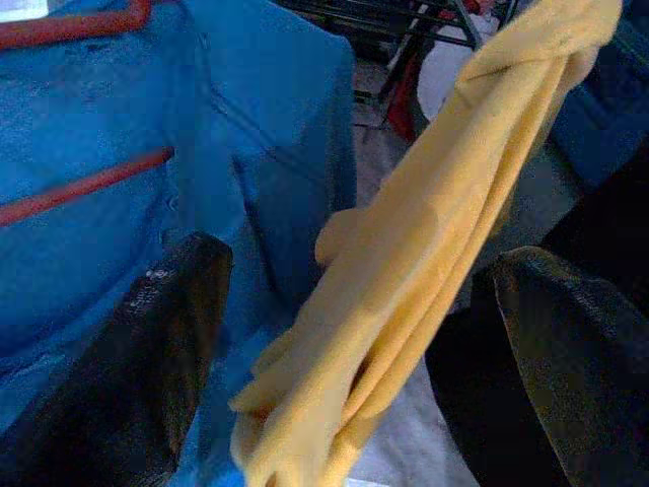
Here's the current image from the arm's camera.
Find the distance between point <563, 405> and the camera. Report lengths in m. Tell me briefly. Point <563, 405> sits 0.075 m from the camera.
What distance is point <586, 445> from the camera at, in m? Tell me briefly. In camera coordinates, point <586, 445> has a depth of 0.069 m.
the depth at point <188, 307>, in m? Tell me briefly. The distance between the lens and point <188, 307> is 0.072 m.
How far is it from point <188, 307> over to point <563, 405>, in m? Answer in a sentence. The vector from point <188, 307> to point <563, 405> has a length of 0.070 m.
Camera distance of point <132, 329>, in m? Tell me briefly. The scene depth at point <132, 329> is 0.063 m.
